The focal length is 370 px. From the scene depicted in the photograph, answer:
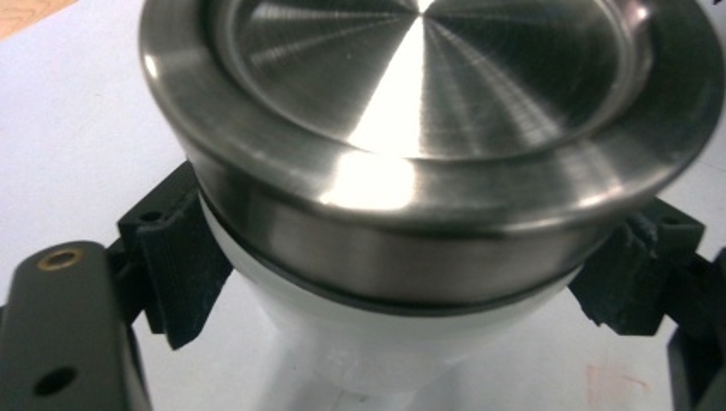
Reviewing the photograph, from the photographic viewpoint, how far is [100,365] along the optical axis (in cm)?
4.9

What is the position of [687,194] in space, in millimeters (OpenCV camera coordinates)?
(183, -7, 209)

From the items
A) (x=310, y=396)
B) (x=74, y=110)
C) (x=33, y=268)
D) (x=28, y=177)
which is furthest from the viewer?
(x=74, y=110)

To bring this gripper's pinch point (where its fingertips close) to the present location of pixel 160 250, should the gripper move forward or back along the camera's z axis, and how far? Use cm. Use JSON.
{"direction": "back", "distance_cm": 3.6}

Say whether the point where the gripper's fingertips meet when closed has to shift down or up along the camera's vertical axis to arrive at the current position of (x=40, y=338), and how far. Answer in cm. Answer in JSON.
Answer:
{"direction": "down", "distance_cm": 2.3}

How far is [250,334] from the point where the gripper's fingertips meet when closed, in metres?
0.092

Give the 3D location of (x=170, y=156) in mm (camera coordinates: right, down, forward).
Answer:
(-105, -27, 201)

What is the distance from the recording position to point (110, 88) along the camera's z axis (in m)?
0.226

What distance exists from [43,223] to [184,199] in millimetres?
152

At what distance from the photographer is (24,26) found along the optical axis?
0.903 feet

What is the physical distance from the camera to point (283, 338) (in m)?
0.155

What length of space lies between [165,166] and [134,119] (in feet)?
0.142

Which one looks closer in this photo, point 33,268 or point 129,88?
point 33,268

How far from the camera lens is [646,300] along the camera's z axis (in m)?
0.074

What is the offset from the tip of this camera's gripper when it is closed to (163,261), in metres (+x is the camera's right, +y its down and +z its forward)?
(-0.044, 0.015, -0.035)

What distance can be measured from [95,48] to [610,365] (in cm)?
34.2

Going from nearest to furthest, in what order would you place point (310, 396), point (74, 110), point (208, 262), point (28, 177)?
point (208, 262) → point (310, 396) → point (28, 177) → point (74, 110)

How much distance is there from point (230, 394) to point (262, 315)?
0.032 m

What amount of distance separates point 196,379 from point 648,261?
6.02 inches

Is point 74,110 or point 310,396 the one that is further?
point 74,110

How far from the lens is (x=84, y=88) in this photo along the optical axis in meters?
0.225

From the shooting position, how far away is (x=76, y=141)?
0.204 m

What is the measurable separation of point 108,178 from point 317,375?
0.147 metres

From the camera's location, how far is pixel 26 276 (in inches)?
2.46

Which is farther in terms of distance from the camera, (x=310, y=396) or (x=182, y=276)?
(x=310, y=396)

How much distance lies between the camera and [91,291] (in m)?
0.060

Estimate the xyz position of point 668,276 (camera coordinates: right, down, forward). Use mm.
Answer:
(59, 14, 71)
